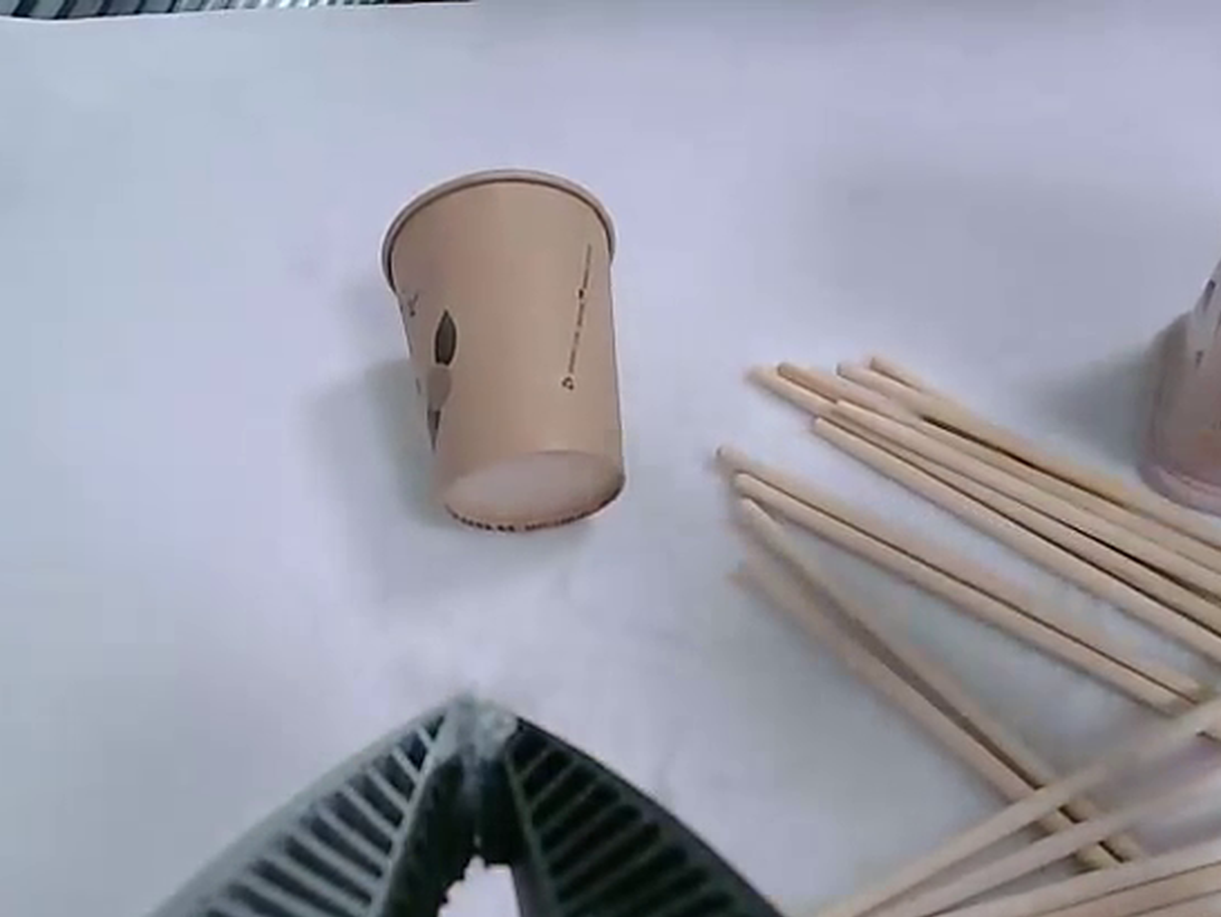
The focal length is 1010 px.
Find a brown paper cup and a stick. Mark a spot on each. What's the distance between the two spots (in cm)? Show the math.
Brown paper cup: at (495, 258), depth ~ 27.4 cm
Stick: at (1036, 549), depth ~ 27.6 cm
Difference in the image plane ~ 16.7 cm
Depth difference = 27.6 - 27.4 = 0.2 cm
Total distance = sqrt(difference in the image plane**2 + depth difference**2) = sqrt(16.7**2 + 0.2**2) = 16.7 cm
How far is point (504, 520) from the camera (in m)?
0.291
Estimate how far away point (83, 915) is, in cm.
26.9
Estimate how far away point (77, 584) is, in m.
0.323
